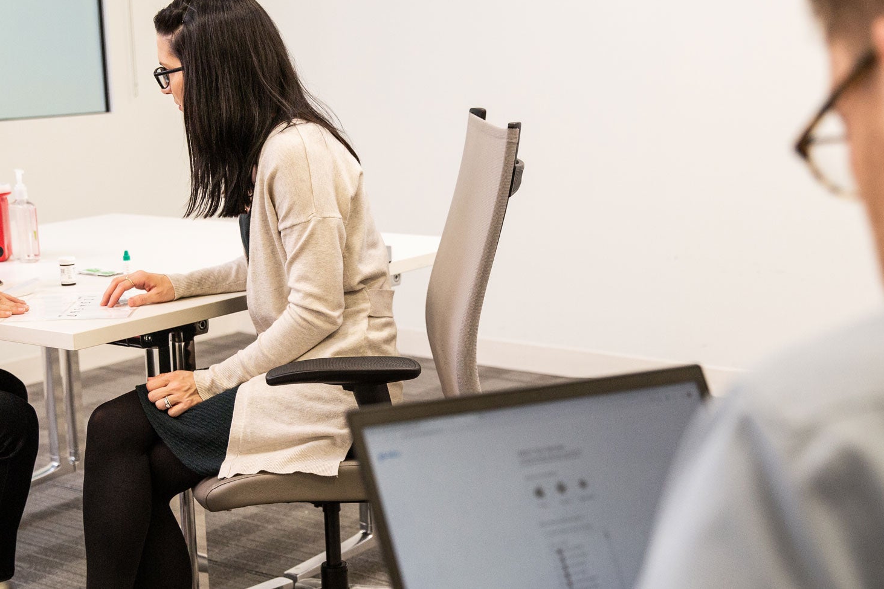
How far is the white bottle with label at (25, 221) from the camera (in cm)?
257.6
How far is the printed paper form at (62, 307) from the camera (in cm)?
203.3
